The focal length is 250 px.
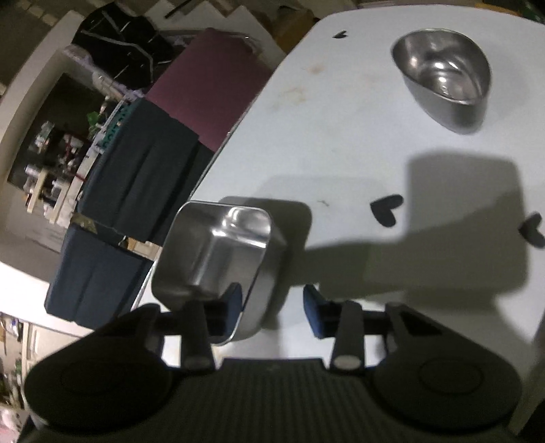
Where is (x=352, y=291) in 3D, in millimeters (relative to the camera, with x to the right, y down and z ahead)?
(54, 39, 168)

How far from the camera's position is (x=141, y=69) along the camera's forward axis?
1.152 meters

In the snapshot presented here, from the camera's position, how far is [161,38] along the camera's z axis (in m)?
1.110

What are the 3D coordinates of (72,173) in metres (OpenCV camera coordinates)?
(-1.380, -0.418, 1.274)

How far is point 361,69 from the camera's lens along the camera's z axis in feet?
0.790

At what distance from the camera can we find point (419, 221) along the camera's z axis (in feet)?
0.512

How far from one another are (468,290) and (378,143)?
0.462 feet

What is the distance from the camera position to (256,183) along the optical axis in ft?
0.875

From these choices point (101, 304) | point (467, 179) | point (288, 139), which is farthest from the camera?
point (101, 304)

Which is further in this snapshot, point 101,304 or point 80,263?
point 101,304

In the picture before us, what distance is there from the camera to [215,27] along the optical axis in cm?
132.3

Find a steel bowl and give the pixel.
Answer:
(442, 75)

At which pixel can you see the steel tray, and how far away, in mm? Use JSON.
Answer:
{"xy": [218, 251], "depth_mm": 256}

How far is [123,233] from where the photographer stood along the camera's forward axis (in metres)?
0.634

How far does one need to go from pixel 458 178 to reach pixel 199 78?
1598 mm

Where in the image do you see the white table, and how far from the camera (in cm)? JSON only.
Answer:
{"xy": [341, 136], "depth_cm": 22.4}

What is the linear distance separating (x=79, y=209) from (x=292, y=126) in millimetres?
610

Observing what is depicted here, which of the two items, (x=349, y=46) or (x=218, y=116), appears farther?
(x=218, y=116)

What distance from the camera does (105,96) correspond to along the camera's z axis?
4.372ft

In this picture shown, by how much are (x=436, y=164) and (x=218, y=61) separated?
1.683m
